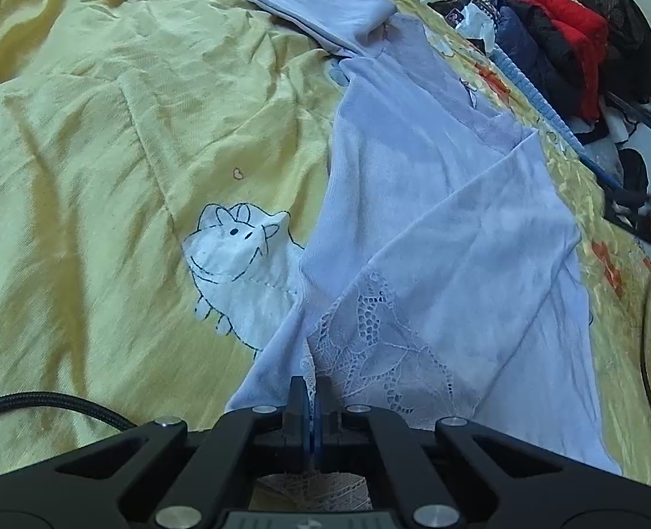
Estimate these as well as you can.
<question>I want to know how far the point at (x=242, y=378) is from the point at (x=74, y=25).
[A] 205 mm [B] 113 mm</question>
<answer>[A] 205 mm</answer>
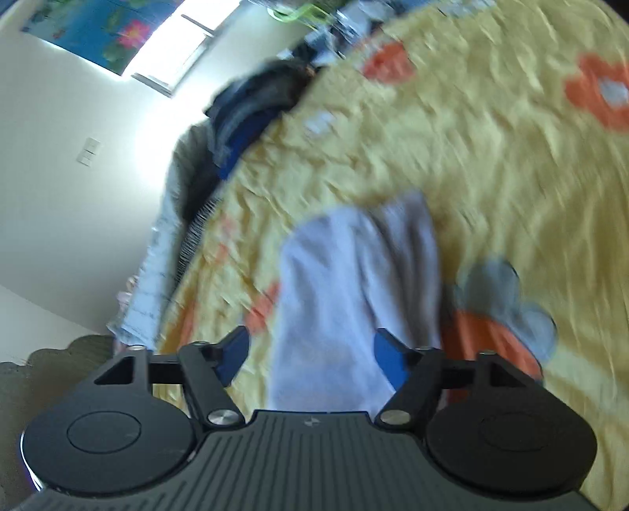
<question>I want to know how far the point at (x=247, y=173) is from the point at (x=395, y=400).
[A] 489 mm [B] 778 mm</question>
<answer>[A] 489 mm</answer>
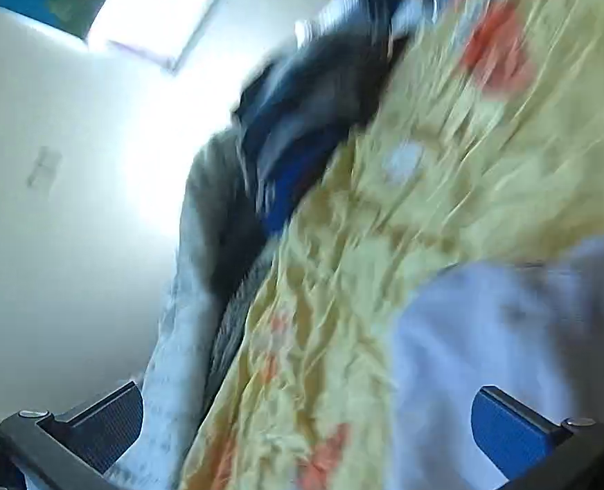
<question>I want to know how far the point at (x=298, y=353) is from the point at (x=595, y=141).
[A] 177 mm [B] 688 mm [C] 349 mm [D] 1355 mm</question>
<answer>[C] 349 mm</answer>
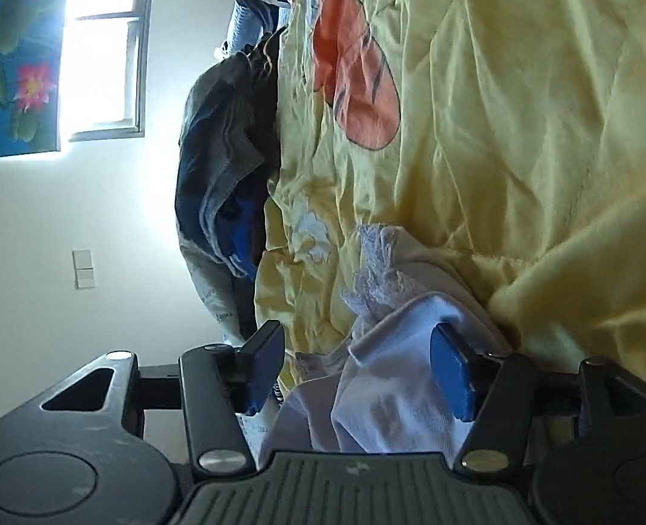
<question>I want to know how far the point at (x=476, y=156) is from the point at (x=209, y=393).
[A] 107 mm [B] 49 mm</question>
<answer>[A] 107 mm</answer>
